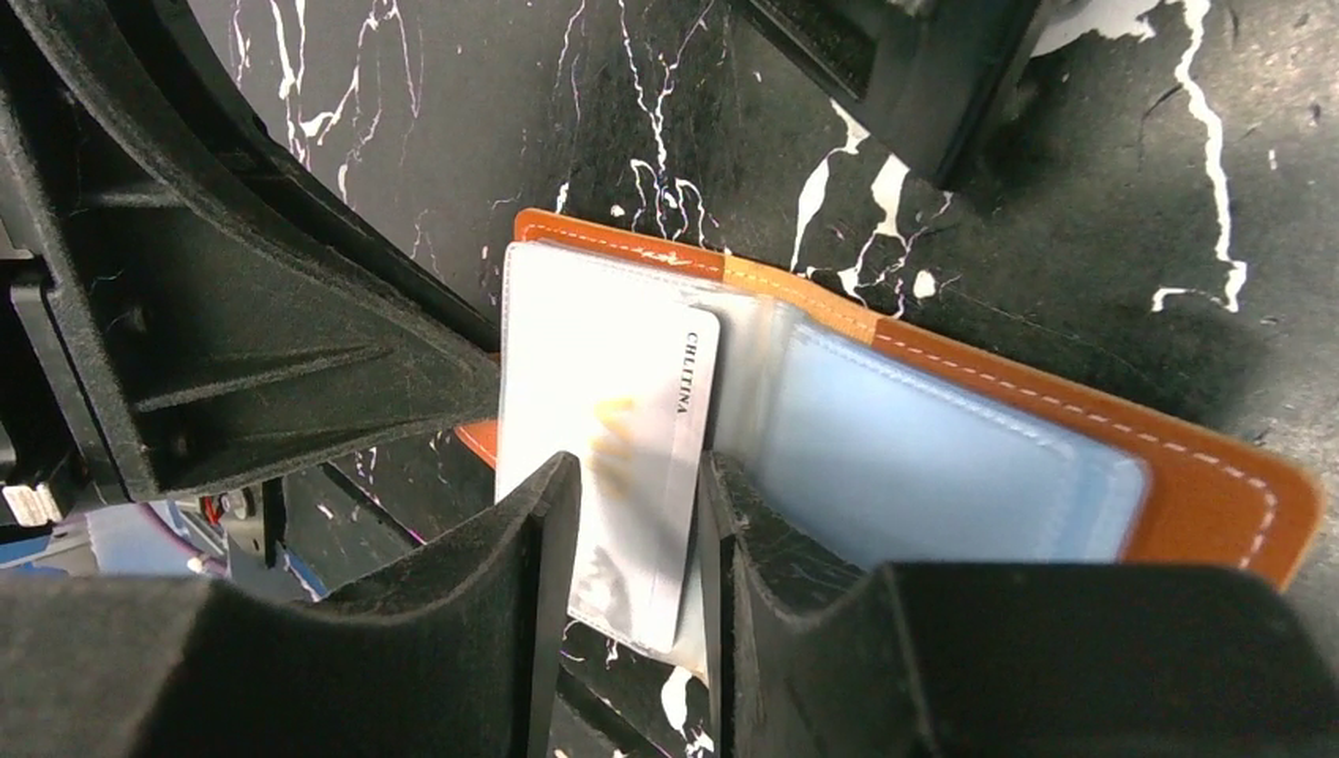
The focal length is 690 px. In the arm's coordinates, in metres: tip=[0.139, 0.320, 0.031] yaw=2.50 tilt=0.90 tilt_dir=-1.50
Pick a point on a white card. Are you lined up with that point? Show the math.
White card: pixel (607, 354)
Spot straight below the gripper: (647, 461)
Gap right in the picture ≈ -0.010 m
Gap up in the picture ≈ 0.024 m
Picture right, in the arm's axes = (cos(yaw), sin(yaw)) = (cos(2.50), sin(2.50)) = (-0.801, 0.598)
Picture up, in the arm's axes = (-sin(yaw), cos(yaw)) = (-0.598, -0.801)
Move = gap right × picture right + gap up × picture up = -0.010 × (-0.801, 0.598) + 0.024 × (-0.598, -0.801) = (-0.006, -0.025) m
Goal = tip + move = (0.139, 0.320) + (-0.006, -0.025) = (0.133, 0.295) m
Distance to move = √((-0.006)² + (-0.025)²) = 0.026 m
Lined up (within 0.02 m)? 0.026 ≥ 0.02, so no
